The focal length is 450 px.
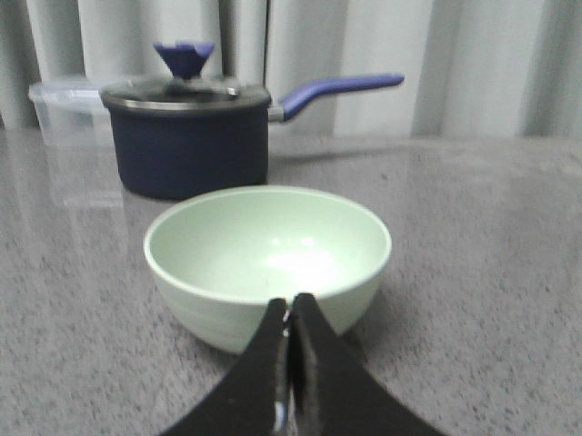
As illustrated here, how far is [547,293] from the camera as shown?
30.2 centimetres

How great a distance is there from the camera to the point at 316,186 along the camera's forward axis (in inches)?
19.20

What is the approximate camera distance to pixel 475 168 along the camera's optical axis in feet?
1.823

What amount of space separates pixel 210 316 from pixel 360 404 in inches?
5.70

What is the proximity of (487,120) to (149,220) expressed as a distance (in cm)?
53.8

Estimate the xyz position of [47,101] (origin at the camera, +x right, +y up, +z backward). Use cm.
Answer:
(-30.2, 13.4, -56.8)

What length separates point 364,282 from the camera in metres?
0.209

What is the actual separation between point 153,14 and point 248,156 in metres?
0.361

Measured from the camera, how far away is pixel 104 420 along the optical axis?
0.203 meters

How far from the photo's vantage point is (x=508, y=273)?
0.324m

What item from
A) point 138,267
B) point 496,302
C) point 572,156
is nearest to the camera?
point 496,302

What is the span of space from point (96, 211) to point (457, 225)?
32.8cm

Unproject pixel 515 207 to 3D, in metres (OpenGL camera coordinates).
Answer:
(0.221, 0.000, -0.439)

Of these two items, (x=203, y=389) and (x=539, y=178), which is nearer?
(x=203, y=389)

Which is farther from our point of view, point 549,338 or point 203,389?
point 549,338

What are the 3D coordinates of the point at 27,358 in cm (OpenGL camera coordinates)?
(-13.7, -8.0, -23.8)

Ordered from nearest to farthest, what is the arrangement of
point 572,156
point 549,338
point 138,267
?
1. point 549,338
2. point 138,267
3. point 572,156

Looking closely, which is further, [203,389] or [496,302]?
[496,302]

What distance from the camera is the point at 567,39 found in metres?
0.653

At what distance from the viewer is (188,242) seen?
0.937ft

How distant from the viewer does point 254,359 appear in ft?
0.271

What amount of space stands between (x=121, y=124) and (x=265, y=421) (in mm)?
406

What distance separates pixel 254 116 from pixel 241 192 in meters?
0.149
